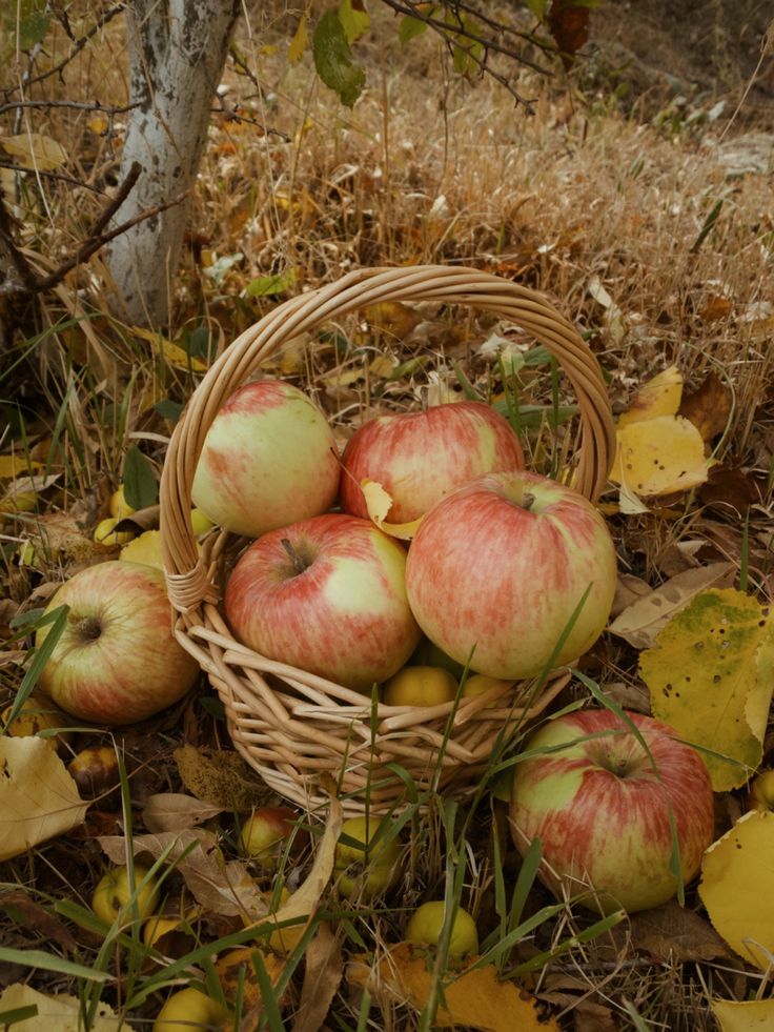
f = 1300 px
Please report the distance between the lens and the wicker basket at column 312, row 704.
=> The camera is 52.7 centimetres from the wicker basket at column 312, row 704.
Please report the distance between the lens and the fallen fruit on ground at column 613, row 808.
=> The camera is 48.8 centimetres from the fallen fruit on ground at column 613, row 808.
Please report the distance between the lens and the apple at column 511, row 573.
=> The camera is 49.0 centimetres from the apple at column 511, row 573.
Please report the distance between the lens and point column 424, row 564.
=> The camera is 51.0 centimetres from point column 424, row 564.
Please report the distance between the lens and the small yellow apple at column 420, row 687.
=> The camera is 53.7 centimetres from the small yellow apple at column 420, row 687.
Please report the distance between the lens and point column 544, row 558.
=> The camera is 49.1 centimetres from point column 544, row 558.
